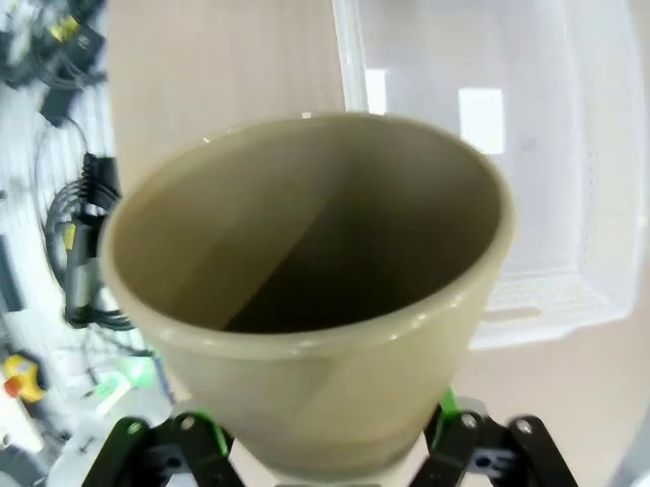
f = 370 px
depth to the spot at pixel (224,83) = 263 millimeters
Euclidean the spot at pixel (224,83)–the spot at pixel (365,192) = 210 millimeters
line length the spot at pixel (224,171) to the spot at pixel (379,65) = 200 millimeters
